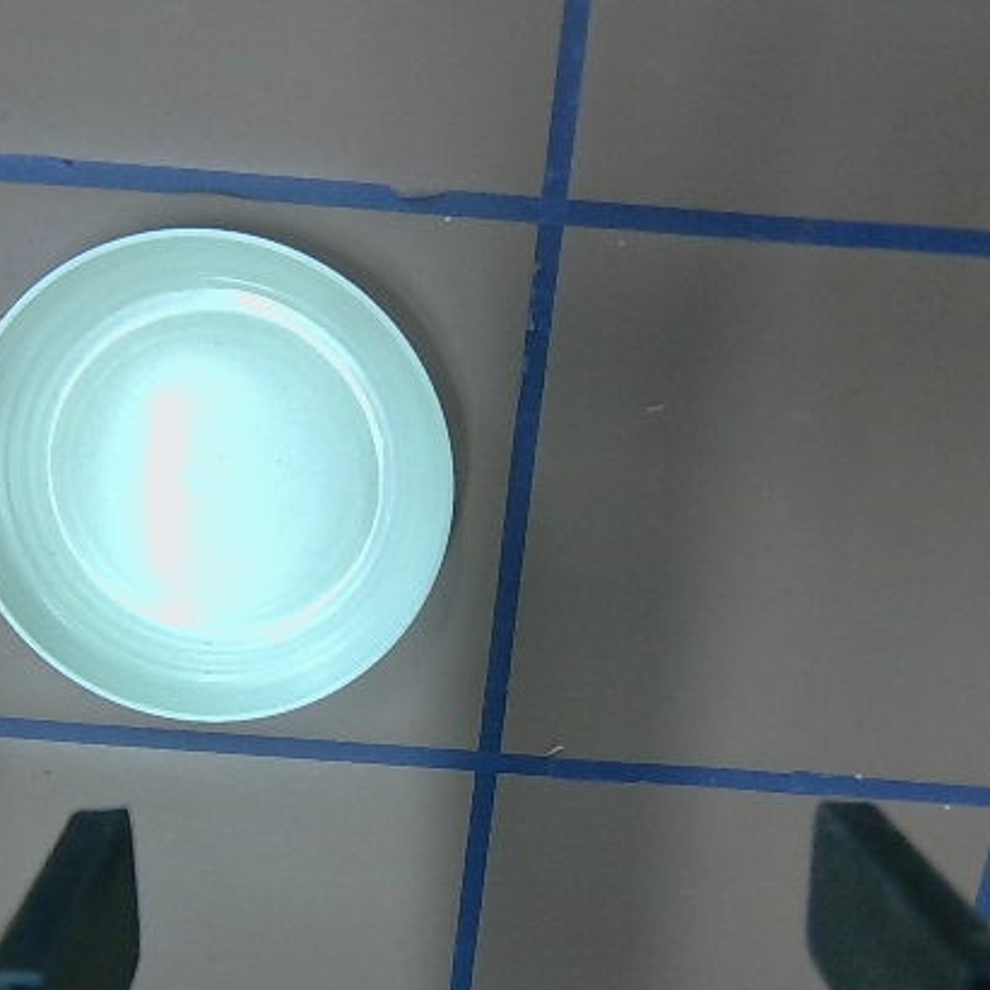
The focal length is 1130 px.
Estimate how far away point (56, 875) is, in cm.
12.4
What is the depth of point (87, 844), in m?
0.13
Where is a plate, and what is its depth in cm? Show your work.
Pixel: (203, 449)
Edges: (204, 230), (204, 719)
Span in the image = 719 - 230 = 489 px
Real span ~ 19.7 cm
Distance = focal length * real span / span in the image = 1130 * 19.7 / 489 = 45.5 cm
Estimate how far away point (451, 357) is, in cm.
45.4
